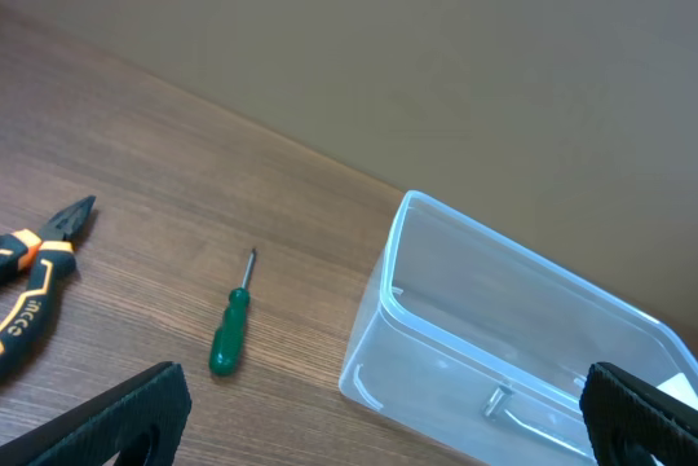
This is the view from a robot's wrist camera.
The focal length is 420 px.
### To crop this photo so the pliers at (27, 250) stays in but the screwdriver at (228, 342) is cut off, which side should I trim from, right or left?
right

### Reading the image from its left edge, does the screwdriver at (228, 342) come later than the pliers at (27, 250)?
yes

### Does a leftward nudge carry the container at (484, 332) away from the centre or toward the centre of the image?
toward the centre

